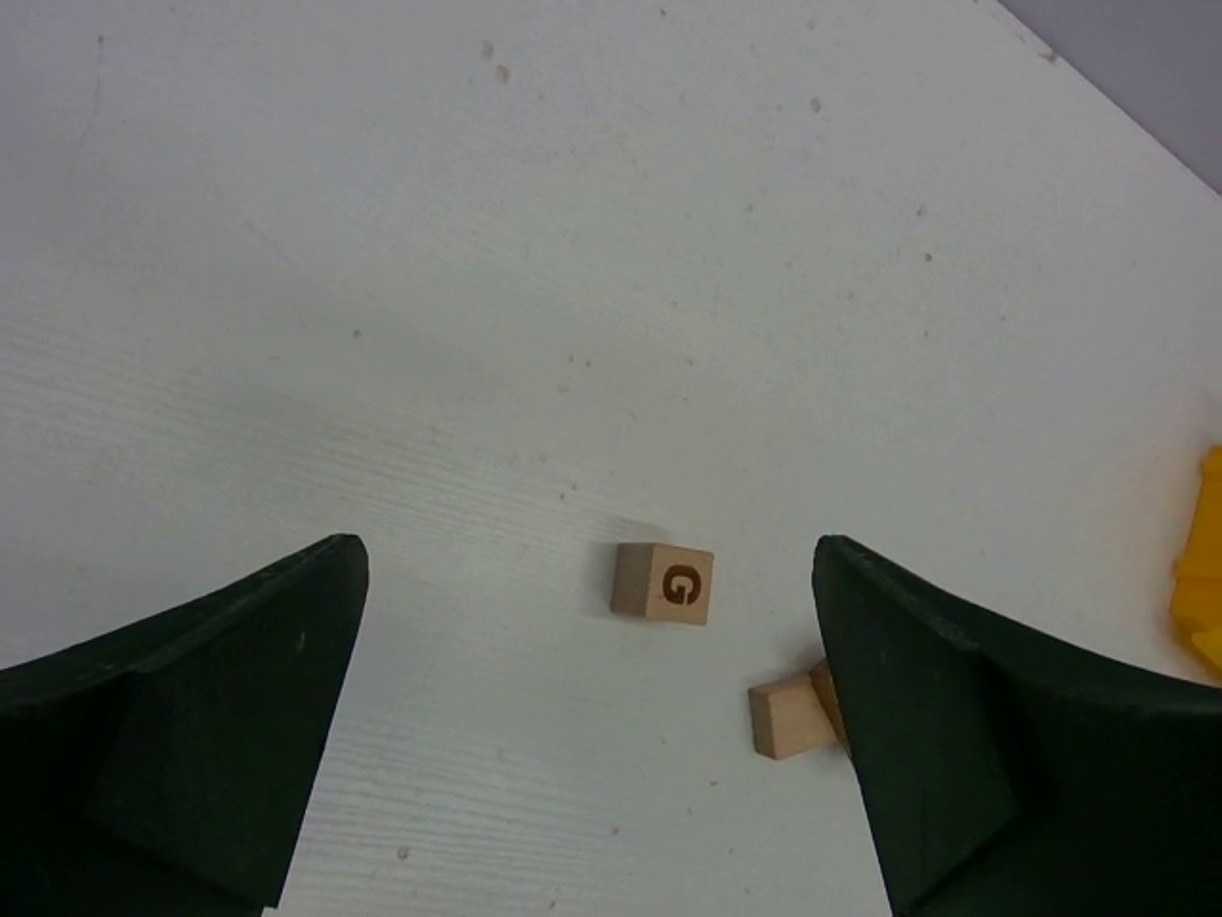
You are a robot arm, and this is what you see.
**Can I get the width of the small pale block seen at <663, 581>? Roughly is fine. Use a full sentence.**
From the image, the width of the small pale block seen at <663, 581> is estimated at 4 cm.

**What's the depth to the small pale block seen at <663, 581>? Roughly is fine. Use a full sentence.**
From the look of it, the small pale block seen at <663, 581> is 30 cm from the camera.

